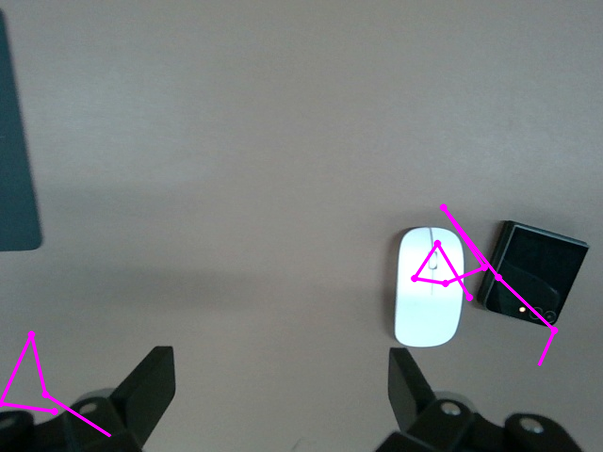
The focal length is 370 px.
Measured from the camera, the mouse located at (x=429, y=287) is 12 inches away.
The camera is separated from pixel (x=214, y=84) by 12 inches.
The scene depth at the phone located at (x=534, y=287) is 13 inches.
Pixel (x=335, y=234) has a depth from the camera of 13 inches.
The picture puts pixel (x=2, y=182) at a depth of 13 inches.
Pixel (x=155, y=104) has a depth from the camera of 12 inches.
